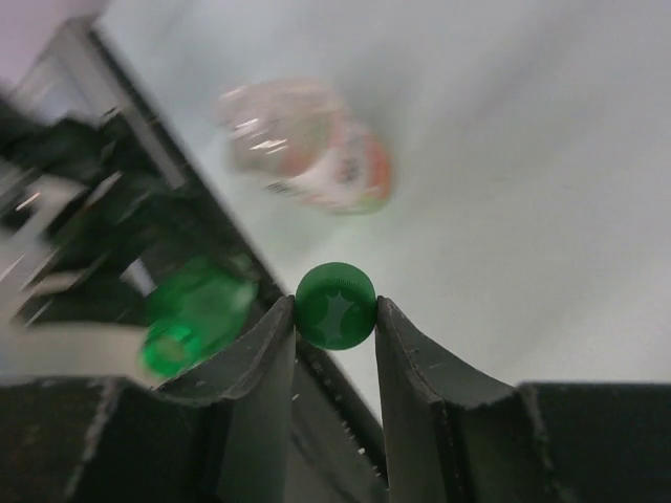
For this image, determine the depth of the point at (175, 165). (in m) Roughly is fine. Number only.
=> 0.54
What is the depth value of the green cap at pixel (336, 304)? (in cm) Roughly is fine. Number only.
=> 14
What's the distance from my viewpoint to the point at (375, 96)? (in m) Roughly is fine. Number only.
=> 0.44
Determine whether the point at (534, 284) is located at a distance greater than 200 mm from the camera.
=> yep
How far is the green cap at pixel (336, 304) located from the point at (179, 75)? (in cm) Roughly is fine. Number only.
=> 53
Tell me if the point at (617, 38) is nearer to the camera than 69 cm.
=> yep
